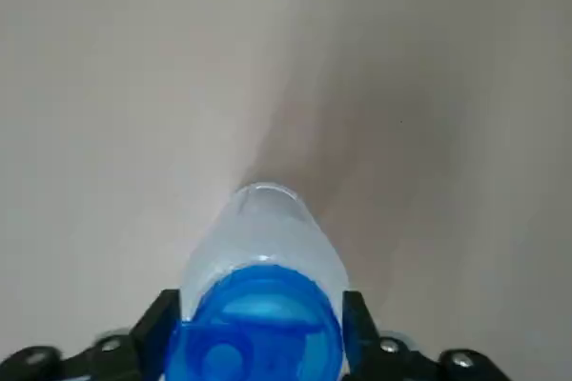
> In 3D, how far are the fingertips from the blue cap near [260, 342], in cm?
3.1
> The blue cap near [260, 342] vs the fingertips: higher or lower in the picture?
lower
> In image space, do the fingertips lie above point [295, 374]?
yes
